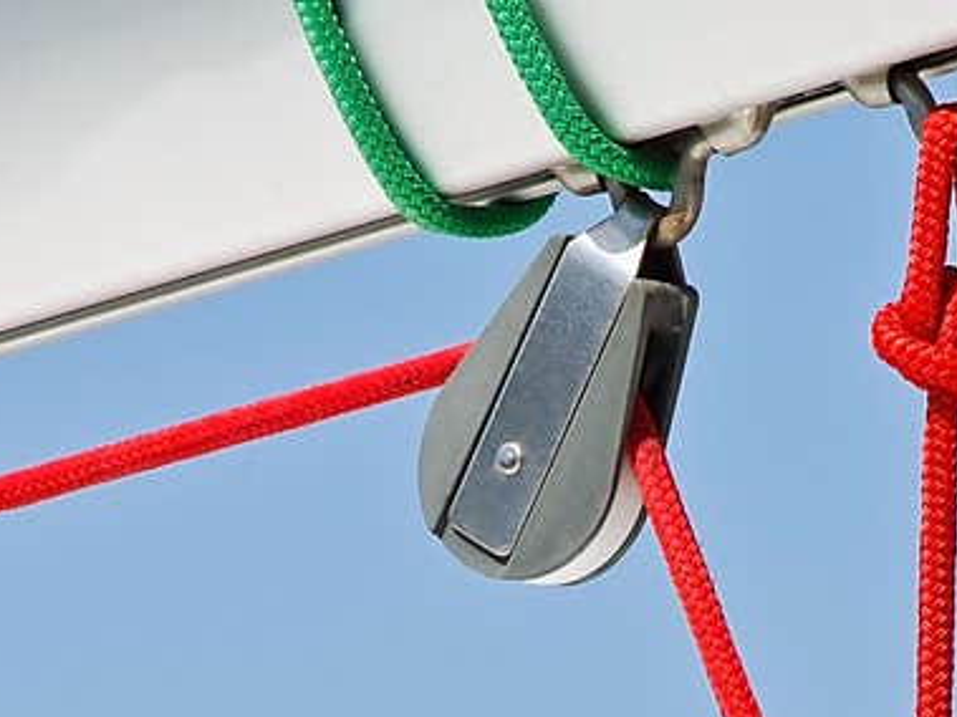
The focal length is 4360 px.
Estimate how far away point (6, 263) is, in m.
1.07
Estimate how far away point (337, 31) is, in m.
1.00
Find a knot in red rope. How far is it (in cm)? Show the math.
Position in the image: (938, 284)
Opposite edges: (935, 395), (955, 107)
Apparent size = √((955 - 935)² + (395 - 107)²) = 289 px
Actual size ≈ 6.4 cm
Distance = focal length · actual size / apparent size = 4360 · 6.4 / 289 = 96.6 cm
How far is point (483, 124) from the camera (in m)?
1.00
